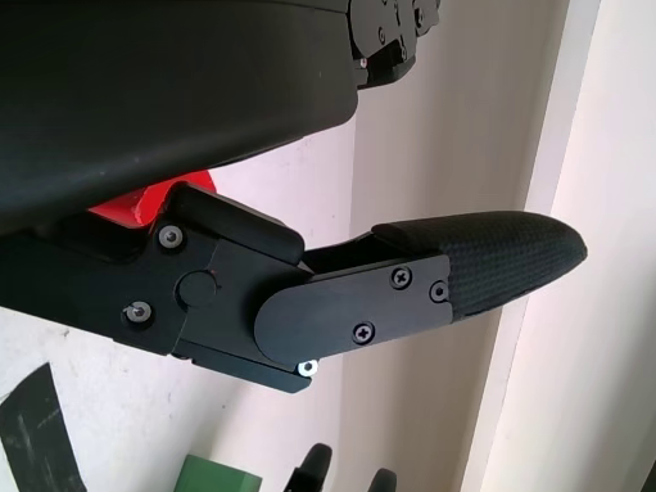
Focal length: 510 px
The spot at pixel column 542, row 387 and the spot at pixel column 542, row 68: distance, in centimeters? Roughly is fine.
39 centimeters
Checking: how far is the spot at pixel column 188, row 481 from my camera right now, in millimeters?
323 millimeters
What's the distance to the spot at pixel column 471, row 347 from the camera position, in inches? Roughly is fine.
26 inches
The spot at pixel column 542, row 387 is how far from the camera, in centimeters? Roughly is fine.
65 centimeters
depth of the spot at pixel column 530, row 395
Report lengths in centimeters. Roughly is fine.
66 centimeters
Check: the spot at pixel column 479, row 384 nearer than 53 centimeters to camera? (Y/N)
N
